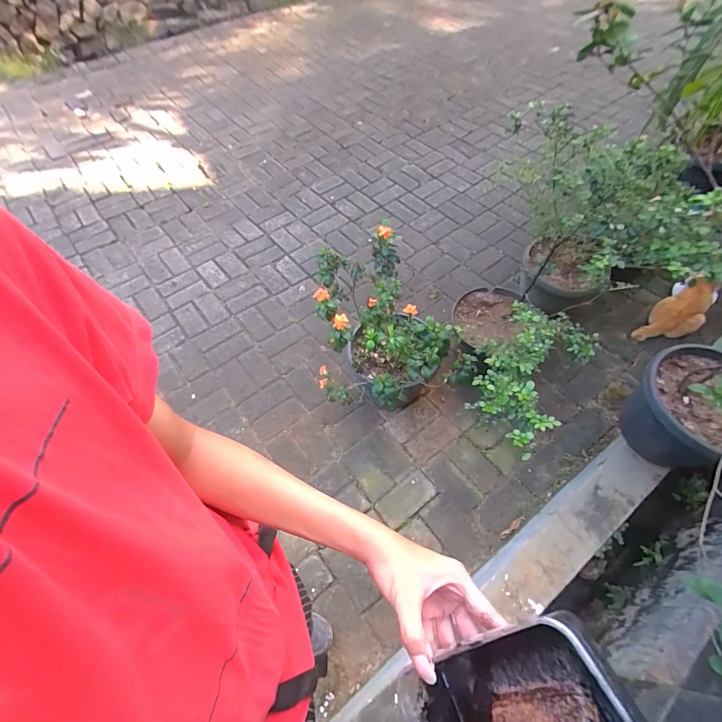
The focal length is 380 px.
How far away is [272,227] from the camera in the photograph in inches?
85.90

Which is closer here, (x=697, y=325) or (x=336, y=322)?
(x=336, y=322)

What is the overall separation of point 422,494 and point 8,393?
4.148ft

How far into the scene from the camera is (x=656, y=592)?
1.16 meters

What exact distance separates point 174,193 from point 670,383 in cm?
252.9

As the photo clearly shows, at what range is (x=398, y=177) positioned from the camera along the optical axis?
2.37 metres

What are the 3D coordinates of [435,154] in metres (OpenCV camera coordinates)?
(0.492, -1.371, 2.524)

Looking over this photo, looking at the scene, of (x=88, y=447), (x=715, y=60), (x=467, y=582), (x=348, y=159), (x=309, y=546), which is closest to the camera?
(x=88, y=447)

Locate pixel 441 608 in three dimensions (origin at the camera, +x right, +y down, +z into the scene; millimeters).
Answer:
(75, 232, 356)

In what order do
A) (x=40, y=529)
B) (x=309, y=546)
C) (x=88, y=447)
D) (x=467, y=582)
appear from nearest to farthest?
(x=40, y=529) < (x=88, y=447) < (x=467, y=582) < (x=309, y=546)

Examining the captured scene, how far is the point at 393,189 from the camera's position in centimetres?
226.2

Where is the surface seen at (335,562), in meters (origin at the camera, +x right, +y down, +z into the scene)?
(-0.080, 0.631, 1.189)

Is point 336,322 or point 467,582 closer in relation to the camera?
point 467,582

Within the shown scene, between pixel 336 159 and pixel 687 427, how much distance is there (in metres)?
2.38

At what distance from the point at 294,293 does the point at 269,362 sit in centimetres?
41.9

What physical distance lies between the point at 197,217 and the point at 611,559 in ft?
8.57

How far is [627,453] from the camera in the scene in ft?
3.82

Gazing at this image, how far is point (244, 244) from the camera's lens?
6.801 feet

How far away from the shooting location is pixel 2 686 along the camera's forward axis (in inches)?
6.17

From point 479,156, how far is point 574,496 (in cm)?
213.3

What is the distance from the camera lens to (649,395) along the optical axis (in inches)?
40.43

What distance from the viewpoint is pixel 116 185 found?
2.29 m

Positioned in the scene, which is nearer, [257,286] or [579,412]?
[579,412]
